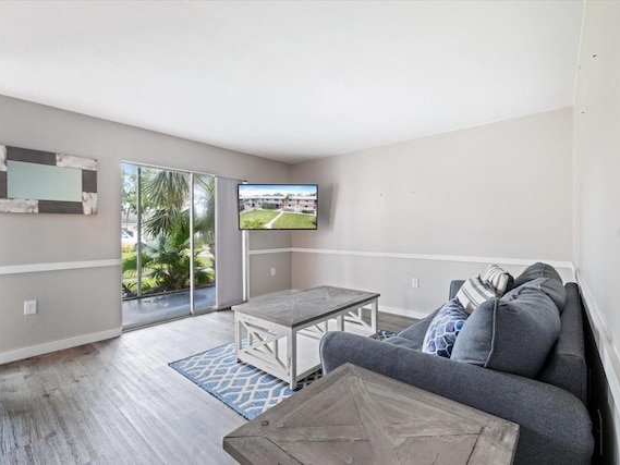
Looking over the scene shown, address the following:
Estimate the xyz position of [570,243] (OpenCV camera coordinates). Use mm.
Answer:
(2551, 106, 2983)

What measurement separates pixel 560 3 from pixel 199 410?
3.21 m

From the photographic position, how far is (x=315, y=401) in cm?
100

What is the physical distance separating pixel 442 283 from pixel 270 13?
334cm

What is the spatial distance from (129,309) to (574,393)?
196 inches

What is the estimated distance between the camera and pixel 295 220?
15.6 feet

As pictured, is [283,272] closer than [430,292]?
No

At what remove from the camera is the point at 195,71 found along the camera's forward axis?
7.58ft

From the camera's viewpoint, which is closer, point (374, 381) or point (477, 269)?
point (374, 381)

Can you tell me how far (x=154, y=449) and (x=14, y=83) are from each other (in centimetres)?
301

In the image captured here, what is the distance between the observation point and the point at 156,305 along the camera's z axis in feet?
15.3

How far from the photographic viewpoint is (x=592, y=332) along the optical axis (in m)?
1.40

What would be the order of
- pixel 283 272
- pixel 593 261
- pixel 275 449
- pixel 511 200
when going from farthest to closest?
pixel 283 272
pixel 511 200
pixel 593 261
pixel 275 449

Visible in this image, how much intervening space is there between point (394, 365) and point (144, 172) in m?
4.54

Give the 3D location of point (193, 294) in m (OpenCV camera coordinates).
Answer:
(-1.62, 0.86, 4.23)

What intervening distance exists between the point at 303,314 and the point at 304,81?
1.89 metres

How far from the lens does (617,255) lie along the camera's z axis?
0.93 metres

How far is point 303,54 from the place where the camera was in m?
2.10

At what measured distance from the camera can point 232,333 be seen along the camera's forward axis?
3.49m

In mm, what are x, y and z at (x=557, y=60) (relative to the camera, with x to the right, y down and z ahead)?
(1756, -1223, 2162)

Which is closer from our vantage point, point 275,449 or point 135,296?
point 275,449

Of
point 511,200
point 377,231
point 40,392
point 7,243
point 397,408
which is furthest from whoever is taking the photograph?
point 377,231

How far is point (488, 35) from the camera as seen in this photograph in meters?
1.89
